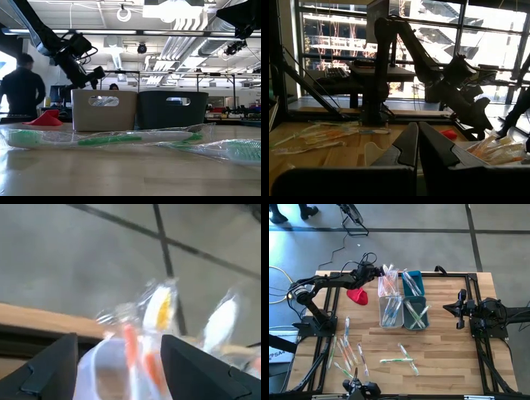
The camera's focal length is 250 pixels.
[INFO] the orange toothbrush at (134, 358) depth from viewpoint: 0.136 m.
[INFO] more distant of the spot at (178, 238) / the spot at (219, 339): The spot at (178, 238).
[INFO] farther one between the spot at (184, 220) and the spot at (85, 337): The spot at (184, 220).
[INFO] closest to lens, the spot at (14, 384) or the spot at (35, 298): The spot at (14, 384).
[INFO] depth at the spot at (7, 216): 1.287 m.
